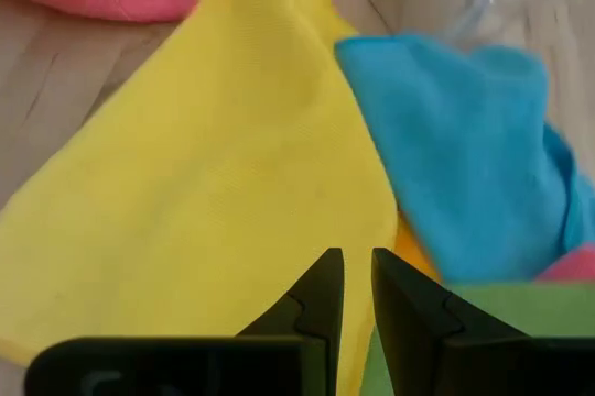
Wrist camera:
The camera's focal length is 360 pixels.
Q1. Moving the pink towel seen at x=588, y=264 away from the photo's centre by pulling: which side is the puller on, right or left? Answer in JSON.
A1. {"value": "right"}

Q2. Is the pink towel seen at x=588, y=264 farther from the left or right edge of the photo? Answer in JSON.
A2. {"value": "left"}

